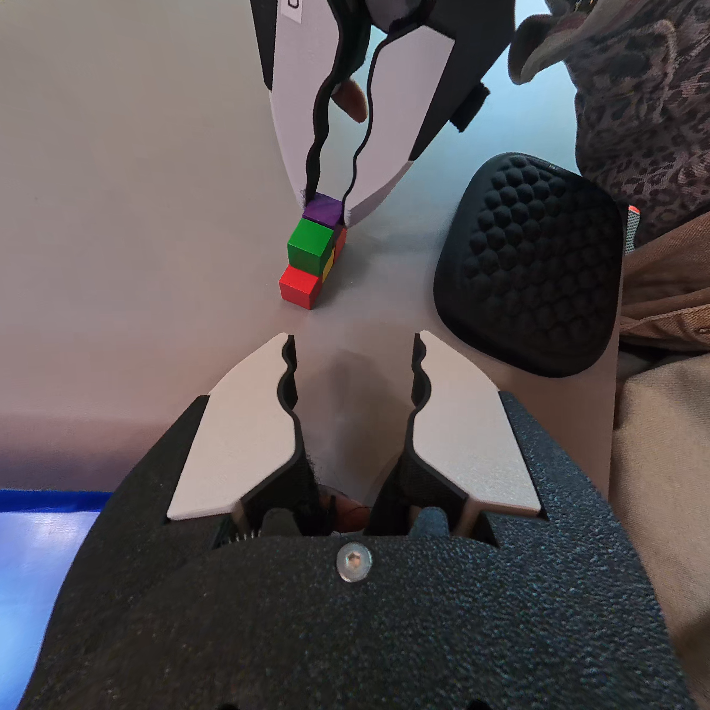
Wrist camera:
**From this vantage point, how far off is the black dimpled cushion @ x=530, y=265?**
20.4 centimeters

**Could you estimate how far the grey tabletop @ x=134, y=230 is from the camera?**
19.6 centimeters

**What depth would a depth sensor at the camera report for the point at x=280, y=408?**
8.6 centimeters

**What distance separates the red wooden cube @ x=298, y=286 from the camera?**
17.6 centimeters

